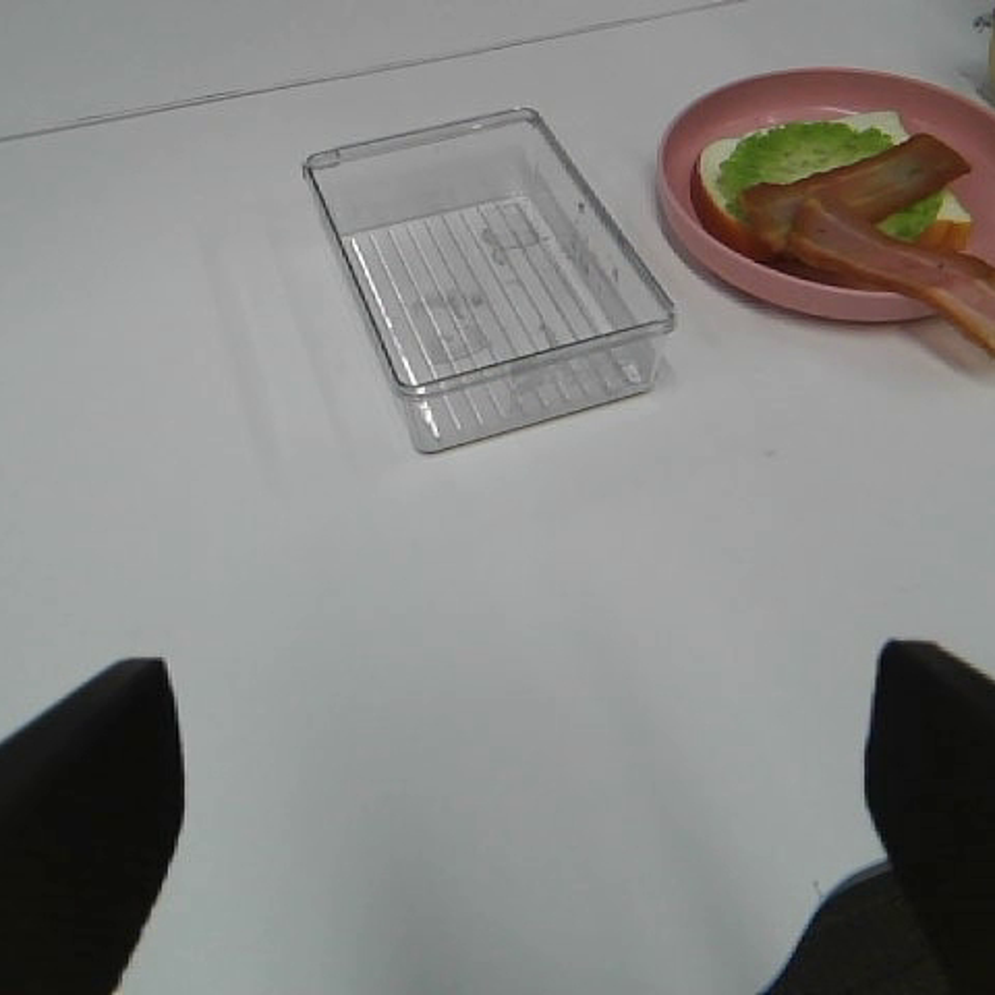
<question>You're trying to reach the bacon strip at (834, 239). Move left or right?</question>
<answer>Going by the photo, right.</answer>
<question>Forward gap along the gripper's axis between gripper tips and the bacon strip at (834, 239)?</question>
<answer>41.4 cm.</answer>
